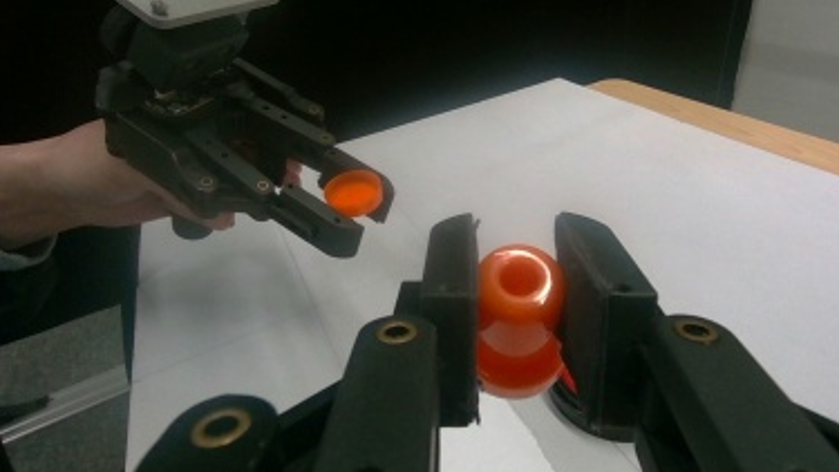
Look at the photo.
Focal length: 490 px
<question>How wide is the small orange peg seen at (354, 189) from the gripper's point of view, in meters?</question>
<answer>0.026 meters or so.</answer>
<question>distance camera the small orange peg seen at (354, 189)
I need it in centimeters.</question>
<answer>Depth: 22.5 centimeters.</answer>
